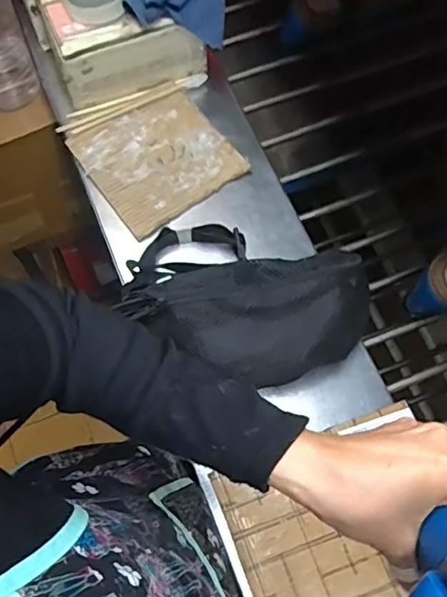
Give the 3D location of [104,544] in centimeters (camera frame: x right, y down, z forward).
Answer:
(-5.8, 12.0, 24.8)

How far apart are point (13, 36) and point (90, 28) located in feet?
0.66

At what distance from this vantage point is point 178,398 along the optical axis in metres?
0.31

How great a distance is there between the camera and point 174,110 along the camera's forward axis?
0.77 metres

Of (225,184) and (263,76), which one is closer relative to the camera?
(225,184)

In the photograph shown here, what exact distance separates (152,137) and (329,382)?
403mm

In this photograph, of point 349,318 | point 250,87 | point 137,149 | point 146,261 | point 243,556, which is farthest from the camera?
point 250,87

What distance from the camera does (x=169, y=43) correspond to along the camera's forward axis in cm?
75.0

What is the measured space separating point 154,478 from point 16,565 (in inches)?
10.84

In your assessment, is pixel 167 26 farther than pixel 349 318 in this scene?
Yes

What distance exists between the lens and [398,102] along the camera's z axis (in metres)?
0.86

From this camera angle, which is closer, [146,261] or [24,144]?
[146,261]

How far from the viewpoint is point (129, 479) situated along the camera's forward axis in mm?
433

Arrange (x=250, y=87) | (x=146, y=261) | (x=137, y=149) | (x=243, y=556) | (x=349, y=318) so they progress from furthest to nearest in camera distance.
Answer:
(x=250, y=87)
(x=137, y=149)
(x=146, y=261)
(x=349, y=318)
(x=243, y=556)

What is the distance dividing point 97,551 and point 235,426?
10.1 centimetres

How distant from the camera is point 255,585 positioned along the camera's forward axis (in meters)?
0.53

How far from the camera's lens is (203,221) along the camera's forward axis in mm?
703

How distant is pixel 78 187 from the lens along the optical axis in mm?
1022

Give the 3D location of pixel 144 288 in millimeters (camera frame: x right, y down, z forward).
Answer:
(-90, -8, 612)

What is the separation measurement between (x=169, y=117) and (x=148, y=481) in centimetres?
51.4

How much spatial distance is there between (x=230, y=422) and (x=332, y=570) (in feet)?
1.08

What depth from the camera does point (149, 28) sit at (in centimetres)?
71.7

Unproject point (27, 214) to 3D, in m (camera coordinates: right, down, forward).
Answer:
(-0.374, -0.155, 1.032)
